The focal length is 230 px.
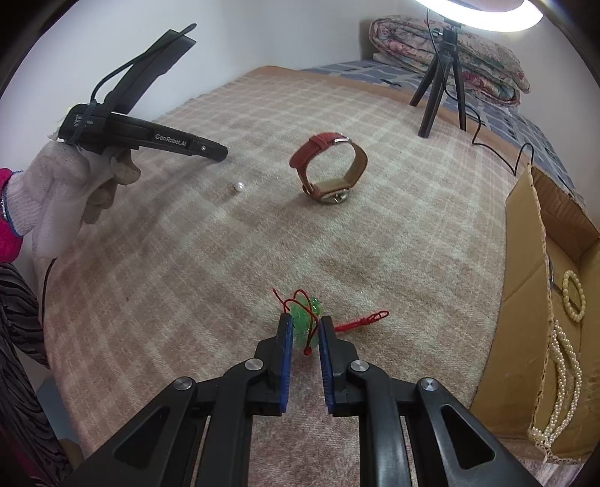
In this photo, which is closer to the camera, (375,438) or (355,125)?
(375,438)

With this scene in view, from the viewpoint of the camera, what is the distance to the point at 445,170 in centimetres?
21.8

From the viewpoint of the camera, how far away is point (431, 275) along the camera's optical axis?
5.84 inches

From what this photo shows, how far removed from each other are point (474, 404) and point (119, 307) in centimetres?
27.4

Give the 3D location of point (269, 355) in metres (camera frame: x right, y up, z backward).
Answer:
(-0.013, -0.039, -0.088)

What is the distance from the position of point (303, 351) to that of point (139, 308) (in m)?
0.132

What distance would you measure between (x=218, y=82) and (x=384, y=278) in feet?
1.984

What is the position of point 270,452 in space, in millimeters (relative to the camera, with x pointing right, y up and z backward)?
(-18, -108, -95)

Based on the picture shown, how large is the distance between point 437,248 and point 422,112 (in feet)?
1.066

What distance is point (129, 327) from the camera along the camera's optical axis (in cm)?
13.9

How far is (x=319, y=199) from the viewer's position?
18.7 cm

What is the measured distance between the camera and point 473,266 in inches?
5.89

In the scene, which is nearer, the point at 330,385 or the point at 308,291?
the point at 330,385

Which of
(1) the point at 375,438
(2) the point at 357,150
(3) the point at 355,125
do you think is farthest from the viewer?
(3) the point at 355,125

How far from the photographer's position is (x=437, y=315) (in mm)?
133

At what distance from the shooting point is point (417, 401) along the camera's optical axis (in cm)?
6.1

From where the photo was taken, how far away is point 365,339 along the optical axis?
5.10 inches

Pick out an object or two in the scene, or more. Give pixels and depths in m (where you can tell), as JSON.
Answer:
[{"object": "green bead charm", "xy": [306, 317], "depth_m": 0.128}, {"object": "pearl necklace", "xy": [563, 375]}, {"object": "bead bracelet", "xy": [574, 294]}, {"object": "red cord", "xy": [362, 321]}, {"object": "red-strapped watch", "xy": [330, 169], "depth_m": 0.217}, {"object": "open cardboard box", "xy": [525, 270]}]
